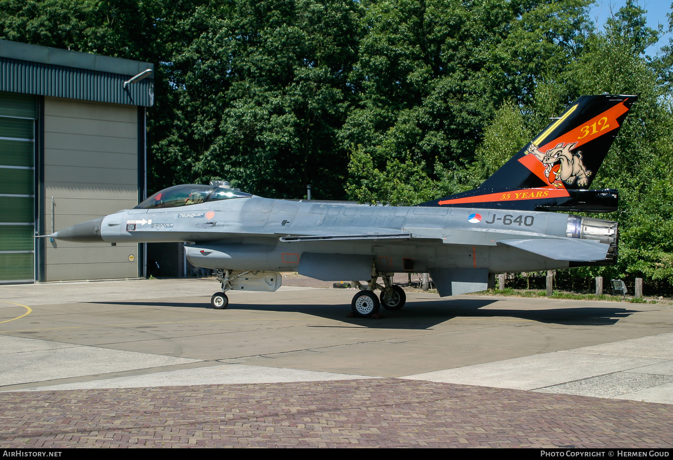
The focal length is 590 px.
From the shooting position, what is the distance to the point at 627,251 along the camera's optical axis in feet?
62.6

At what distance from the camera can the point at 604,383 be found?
7.22m

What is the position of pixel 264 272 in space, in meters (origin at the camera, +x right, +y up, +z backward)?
(-1.92, -1.13, -15.59)

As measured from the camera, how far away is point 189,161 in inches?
1443

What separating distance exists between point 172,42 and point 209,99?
5533 millimetres

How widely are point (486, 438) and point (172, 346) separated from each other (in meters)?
6.53

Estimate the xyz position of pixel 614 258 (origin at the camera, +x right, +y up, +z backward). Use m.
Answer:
(5.91, -0.60, -12.45)

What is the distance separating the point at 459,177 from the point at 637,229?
14463 mm

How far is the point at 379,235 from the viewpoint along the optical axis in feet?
41.7

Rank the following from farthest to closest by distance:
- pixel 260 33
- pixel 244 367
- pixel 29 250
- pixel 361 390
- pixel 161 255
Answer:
pixel 260 33, pixel 161 255, pixel 29 250, pixel 244 367, pixel 361 390

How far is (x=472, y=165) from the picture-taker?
1374 inches

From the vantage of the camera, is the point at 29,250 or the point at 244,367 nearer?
the point at 244,367

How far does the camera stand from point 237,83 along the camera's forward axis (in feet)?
123

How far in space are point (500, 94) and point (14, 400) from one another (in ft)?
112

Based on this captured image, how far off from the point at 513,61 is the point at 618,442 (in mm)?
34392

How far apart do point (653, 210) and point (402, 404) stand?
16.8 m

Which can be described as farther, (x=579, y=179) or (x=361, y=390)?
(x=579, y=179)

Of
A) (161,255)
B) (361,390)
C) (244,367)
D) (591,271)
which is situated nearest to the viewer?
(361,390)

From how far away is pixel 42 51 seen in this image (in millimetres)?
25453

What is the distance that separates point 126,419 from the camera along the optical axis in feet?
18.4

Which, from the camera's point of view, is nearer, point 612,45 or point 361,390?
point 361,390

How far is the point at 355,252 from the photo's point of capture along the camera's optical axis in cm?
1415

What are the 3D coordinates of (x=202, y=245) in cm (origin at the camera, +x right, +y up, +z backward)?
(-354, -40, -1546)
